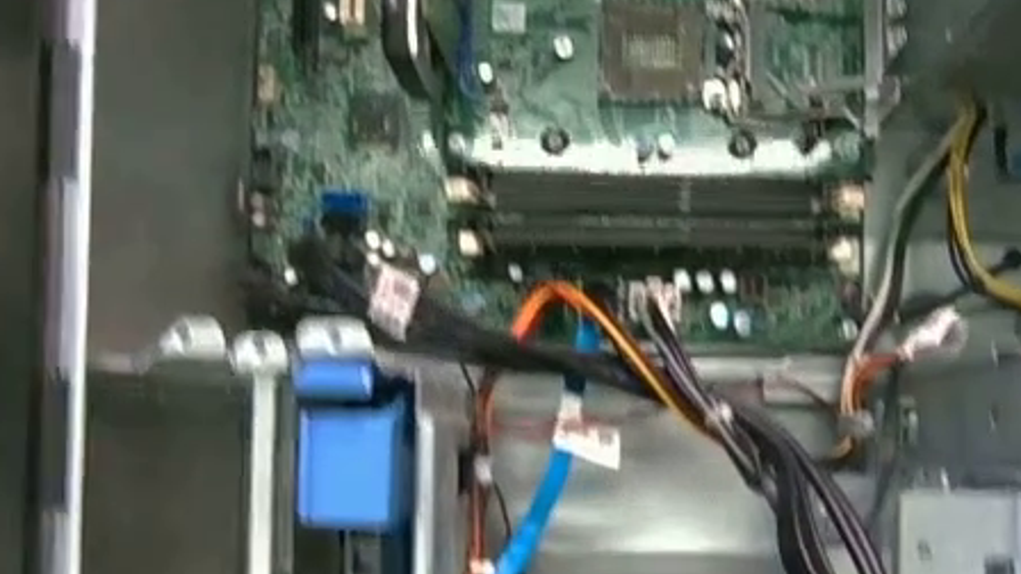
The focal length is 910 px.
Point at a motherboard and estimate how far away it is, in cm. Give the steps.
Location: (543, 67)
Endpoints: (257, 84), (863, 105)
Size in pixels = √((863 − 257)² + (105 − 84)²) = 606 px
Real size ≈ 23.9 cm
Depth = focal length × real size / size in pixels = 910 × 23.9 / 606 = 35.9 cm
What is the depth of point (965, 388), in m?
0.259
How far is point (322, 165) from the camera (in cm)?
35.7
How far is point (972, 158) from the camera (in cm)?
37.2
